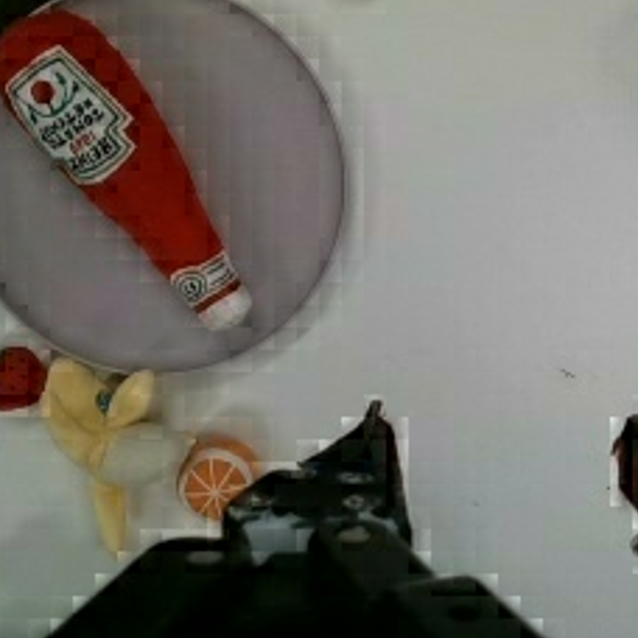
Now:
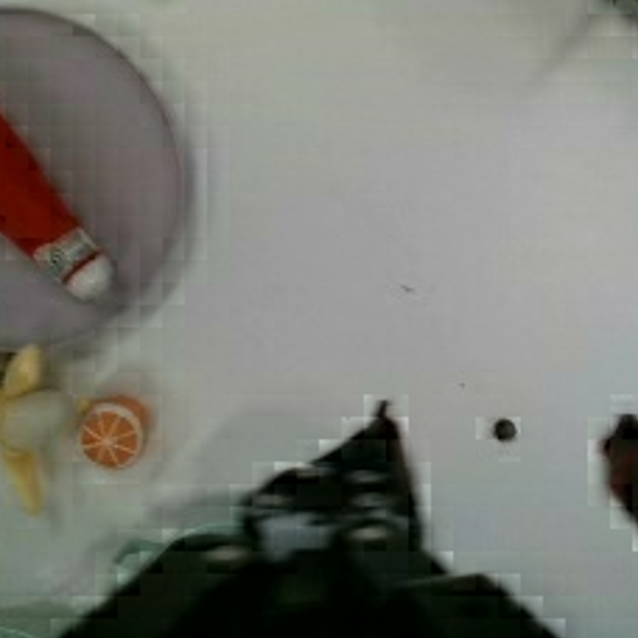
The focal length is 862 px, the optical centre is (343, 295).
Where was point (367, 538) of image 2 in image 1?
on the gripper
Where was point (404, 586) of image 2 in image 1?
on the gripper
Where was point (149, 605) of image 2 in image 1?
on the gripper
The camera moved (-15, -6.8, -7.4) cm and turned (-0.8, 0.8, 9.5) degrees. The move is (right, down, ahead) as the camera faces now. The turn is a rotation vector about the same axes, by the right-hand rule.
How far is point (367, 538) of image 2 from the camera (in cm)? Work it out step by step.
Match in image 1: it moves with the camera, so can't triangulate
Depth ≈ 11.1 cm
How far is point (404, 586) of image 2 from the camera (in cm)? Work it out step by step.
Match in image 1: it moves with the camera, so can't triangulate
Depth ≈ 9.2 cm
